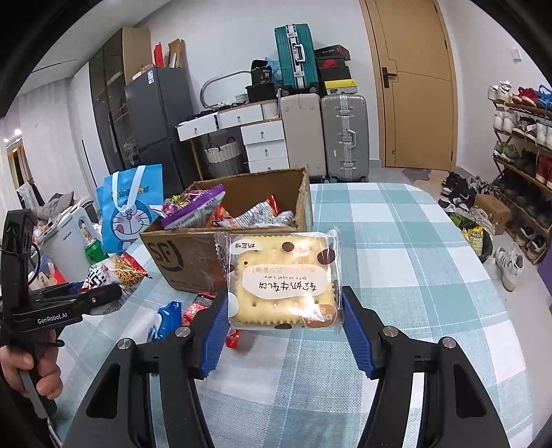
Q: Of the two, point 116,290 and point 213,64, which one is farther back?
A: Point 213,64.
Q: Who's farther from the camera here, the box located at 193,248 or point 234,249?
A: The box located at 193,248.
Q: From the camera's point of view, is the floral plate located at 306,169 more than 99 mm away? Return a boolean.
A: Floral plate not found.
